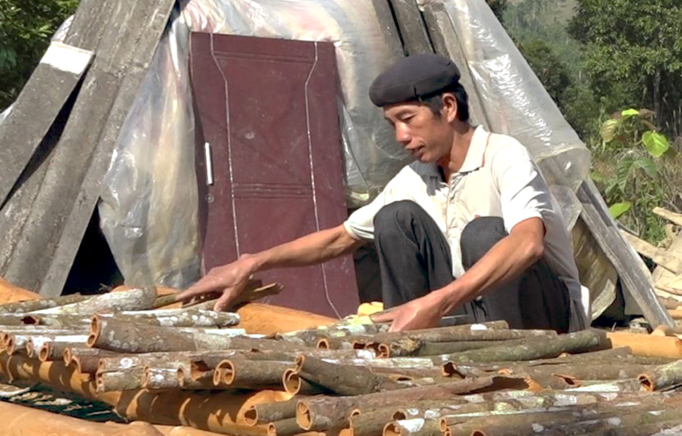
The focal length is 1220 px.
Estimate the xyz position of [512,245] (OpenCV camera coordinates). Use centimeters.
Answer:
(43, 7, 309)

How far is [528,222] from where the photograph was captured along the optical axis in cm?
319

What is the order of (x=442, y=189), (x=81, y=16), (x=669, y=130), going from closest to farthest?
(x=442, y=189) → (x=81, y=16) → (x=669, y=130)

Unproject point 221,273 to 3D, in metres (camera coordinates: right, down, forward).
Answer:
(-0.33, 0.16, 3.40)

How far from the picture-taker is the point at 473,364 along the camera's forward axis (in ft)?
8.10

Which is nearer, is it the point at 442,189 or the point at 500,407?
the point at 500,407

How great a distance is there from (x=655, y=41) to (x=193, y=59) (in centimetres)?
1511

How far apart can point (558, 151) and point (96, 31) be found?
7.11ft

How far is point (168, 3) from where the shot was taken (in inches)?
214

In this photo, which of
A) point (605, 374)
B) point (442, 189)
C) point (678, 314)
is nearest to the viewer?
point (605, 374)

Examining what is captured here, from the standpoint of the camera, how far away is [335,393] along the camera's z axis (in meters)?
2.02

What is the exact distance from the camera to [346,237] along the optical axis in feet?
12.4

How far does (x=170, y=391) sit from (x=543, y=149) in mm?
3736

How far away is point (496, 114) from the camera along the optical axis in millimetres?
5781

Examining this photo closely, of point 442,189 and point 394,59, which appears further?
point 394,59

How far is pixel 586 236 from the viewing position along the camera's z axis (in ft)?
19.9

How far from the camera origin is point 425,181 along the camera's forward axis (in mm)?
3744

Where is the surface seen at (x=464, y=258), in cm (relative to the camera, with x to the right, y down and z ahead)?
(35, 11, 347)

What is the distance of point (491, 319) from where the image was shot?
344 cm

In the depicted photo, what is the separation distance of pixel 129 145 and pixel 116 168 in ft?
0.37

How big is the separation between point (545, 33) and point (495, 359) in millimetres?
49871

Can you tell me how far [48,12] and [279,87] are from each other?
2.97m
